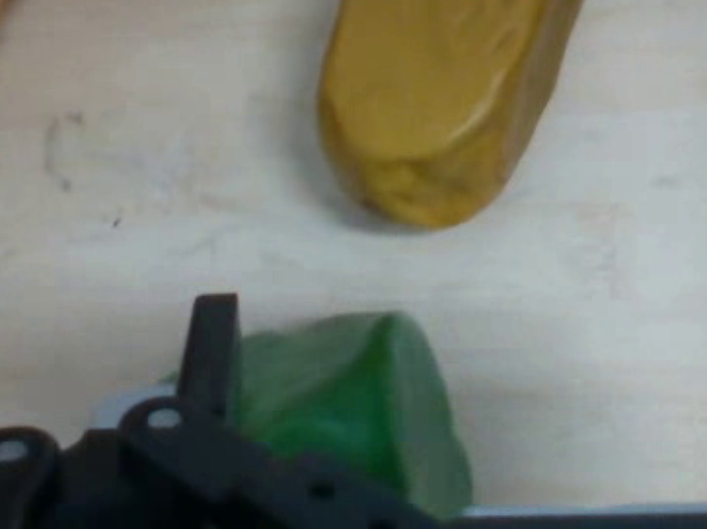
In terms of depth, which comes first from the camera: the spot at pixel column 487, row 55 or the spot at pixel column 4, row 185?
The spot at pixel column 487, row 55.
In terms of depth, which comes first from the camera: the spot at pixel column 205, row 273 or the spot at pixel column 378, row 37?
The spot at pixel column 378, row 37.
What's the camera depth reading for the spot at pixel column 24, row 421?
0.314 m.
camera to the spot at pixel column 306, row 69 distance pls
0.321 m.
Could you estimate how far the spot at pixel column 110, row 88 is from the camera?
0.326 m.
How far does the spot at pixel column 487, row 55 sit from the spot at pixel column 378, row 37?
0.025 m.
